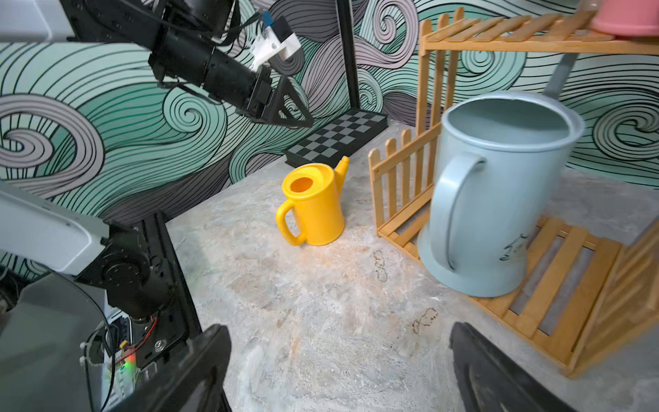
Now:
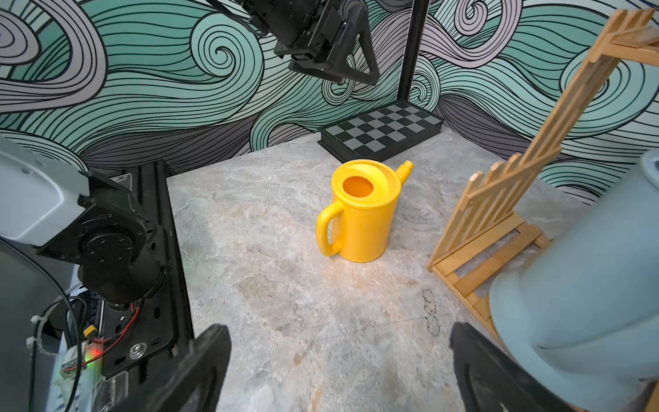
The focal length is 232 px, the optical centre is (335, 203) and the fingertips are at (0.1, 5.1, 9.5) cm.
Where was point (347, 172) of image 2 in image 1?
[293, 176]
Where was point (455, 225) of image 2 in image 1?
[379, 194]
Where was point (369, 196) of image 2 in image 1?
[309, 189]
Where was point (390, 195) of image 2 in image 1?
[324, 184]
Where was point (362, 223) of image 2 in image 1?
[311, 211]
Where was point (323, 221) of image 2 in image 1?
[279, 218]
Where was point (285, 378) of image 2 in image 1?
[271, 338]
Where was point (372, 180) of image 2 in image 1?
[312, 176]
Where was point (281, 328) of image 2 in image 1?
[266, 306]
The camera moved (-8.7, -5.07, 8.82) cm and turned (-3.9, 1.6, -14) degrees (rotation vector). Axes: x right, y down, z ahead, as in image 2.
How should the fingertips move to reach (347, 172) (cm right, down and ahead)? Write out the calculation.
Match in image 1: (293, 176)
Lens distortion: small
With the camera's turn undone = (293, 176) rotated by (3.9, -1.6, 14) degrees = (296, 149)
Shift in x = 296 - 347 = -51 px
Pixels from centre = 296 - 335 = -39 px
Depth = (focal length * move right - pixels from centre * move ahead) / shift = (232 * (-8.7) - (-39) * 8.82) / (-51) = (-2018.4 - (-343.98)) / (-51) = -1674.42 / (-51) = 32.8 cm
Right of the camera ~ 1.8 cm
Down from the camera ~ -4.2 cm
Offset = (right, down, depth) - fingertips = (1.8, -4.2, 32.8) - (0.1, 5.1, 9.5) = (1.7, -9.3, 23.3) cm
Between the fingers? no
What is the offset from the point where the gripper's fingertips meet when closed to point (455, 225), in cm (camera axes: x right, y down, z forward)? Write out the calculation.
Match in image 1: (379, 194)
Lens distortion: small
With the camera's turn undone = (379, 194) rotated by (3.9, -1.6, 14) degrees = (375, 188)
Shift in x = 375 - 455 = -80 px
Pixels from centre = 375 - 335 = 40 px
Depth = (focal length * move right - pixels from centre * move ahead) / shift = (232 * (-8.7) - 40 * 8.82) / (-80) = (-2018.4 - 352.8) / (-80) = -2371.2 / (-80) = 29.6 cm
Right of the camera ~ 15.3 cm
Down from the camera ~ 2.6 cm
Offset = (right, down, depth) - fingertips = (15.3, 2.6, 29.6) - (0.1, 5.1, 9.5) = (15.2, -2.5, 20.1) cm
Between the fingers? no
